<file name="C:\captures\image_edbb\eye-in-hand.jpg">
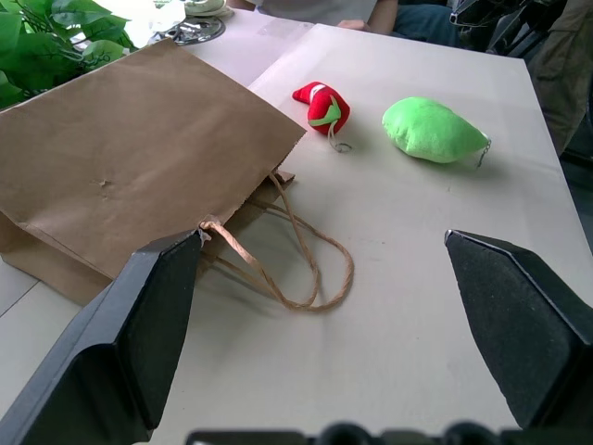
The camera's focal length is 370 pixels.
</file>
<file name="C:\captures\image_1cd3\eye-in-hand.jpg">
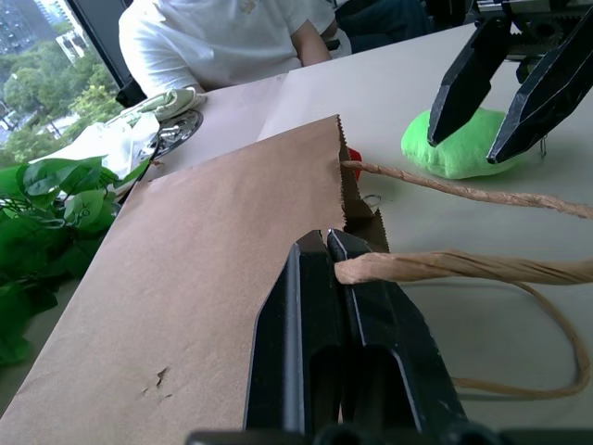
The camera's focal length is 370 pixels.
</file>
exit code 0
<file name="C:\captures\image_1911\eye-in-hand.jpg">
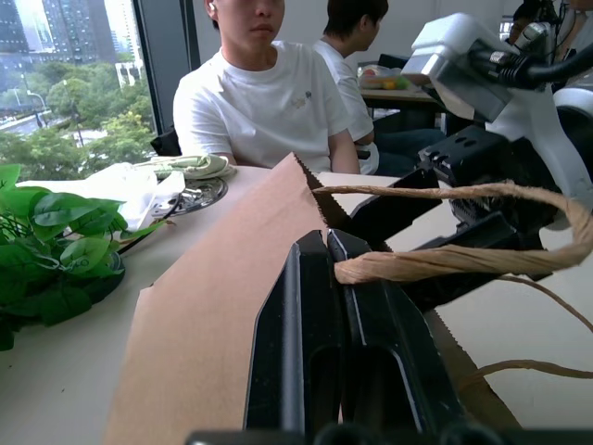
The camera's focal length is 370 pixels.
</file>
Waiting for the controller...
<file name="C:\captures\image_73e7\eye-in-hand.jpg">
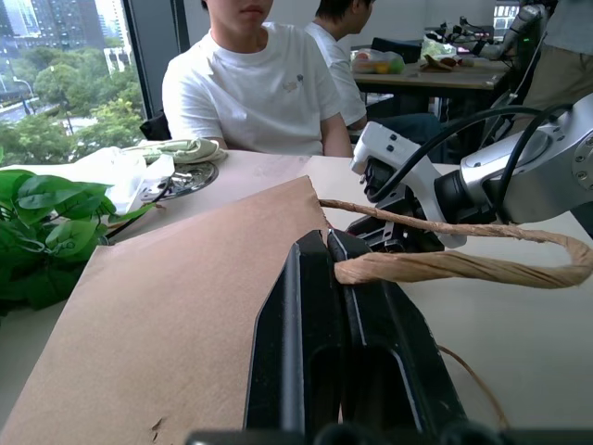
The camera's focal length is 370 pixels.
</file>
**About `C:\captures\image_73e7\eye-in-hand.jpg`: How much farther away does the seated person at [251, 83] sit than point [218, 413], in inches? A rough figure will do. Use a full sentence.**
Relative to point [218, 413], the seated person at [251, 83] is further back by 30 in.

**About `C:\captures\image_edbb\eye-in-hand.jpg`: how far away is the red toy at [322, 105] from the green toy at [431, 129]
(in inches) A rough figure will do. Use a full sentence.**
A straight line from the green toy at [431, 129] to the red toy at [322, 105] would be 4 in long.

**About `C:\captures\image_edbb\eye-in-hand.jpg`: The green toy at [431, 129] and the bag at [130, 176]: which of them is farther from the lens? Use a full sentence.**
In terms of distance to the camera, between the green toy at [431, 129] and the bag at [130, 176] the larger belongs to the green toy.

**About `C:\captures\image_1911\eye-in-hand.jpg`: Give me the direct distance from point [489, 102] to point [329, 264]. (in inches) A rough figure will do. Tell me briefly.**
Straight-line distance, point [489, 102] to point [329, 264]: 5 in.

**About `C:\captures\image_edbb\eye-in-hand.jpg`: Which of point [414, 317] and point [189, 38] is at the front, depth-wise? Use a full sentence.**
Looking at point [414, 317] and point [189, 38], the camera sits closer to point [414, 317].

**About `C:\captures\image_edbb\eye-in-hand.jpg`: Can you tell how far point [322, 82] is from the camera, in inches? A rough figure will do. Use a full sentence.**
The estimated depth of point [322, 82] from the camera is 19 in.

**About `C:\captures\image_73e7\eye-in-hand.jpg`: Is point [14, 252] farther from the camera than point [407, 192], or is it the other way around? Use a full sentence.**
Of point [14, 252] and point [407, 192], the one with the larger depth is point [14, 252].

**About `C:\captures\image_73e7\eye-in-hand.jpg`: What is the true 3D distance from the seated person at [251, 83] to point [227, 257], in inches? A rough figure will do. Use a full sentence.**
Point [227, 257] lies at a distance from the seated person at [251, 83] of about 32 in.

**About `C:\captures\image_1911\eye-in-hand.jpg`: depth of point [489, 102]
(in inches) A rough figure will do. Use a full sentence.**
The picture puts point [489, 102] at a depth of 6 in.

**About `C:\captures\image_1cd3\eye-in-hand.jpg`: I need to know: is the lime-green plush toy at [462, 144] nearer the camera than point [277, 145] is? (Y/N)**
N

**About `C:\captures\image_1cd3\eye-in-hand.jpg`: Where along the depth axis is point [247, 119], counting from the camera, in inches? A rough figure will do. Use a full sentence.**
The camera is separated from point [247, 119] by 23 in.

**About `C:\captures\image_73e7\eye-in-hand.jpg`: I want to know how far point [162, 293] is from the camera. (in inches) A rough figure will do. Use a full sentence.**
Seen from the camera, point [162, 293] lies at a depth of 6 in.

